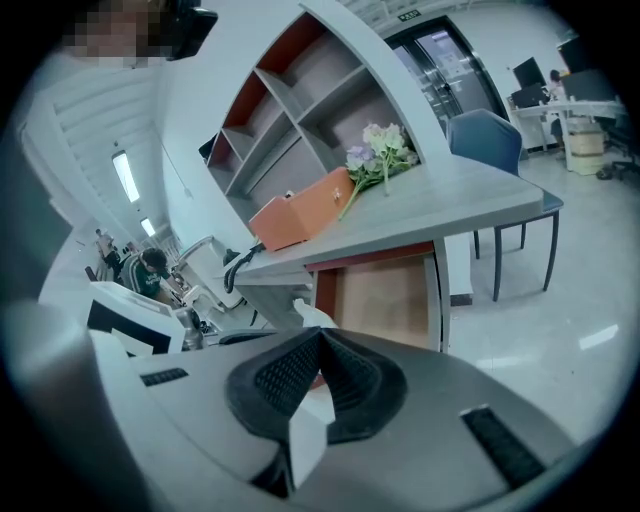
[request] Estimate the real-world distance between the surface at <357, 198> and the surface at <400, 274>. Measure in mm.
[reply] 191 millimeters
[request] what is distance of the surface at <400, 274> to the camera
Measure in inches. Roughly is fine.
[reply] 9 inches
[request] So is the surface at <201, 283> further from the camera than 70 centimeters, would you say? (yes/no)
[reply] Yes
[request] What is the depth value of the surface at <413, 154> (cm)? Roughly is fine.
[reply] 32 centimeters
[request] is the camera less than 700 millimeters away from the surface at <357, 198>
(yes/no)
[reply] Yes
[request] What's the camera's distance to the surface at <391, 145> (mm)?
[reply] 277 millimeters
